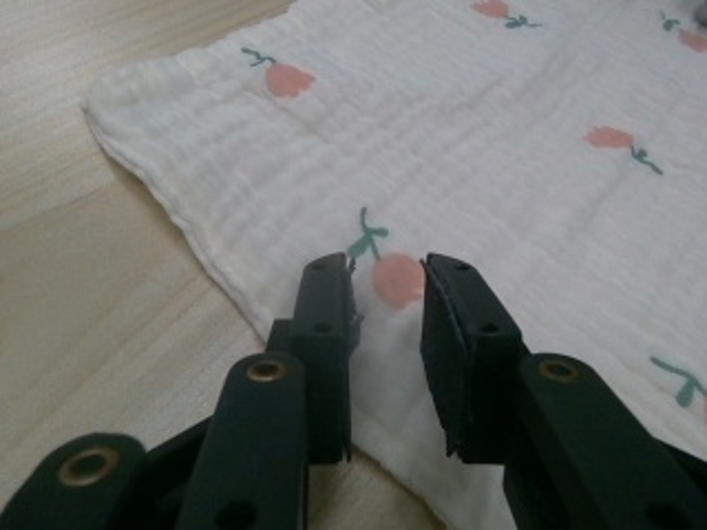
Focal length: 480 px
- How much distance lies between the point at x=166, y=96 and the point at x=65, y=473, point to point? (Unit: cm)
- Estimated: 12.4 cm.
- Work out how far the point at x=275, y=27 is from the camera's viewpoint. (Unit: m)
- It's 0.175 m away.
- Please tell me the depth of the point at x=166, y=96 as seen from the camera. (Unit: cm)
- I'd say 14.7 cm.
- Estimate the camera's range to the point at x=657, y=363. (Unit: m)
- 0.126 m.
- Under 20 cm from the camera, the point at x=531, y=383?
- yes
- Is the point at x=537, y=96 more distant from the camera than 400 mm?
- no
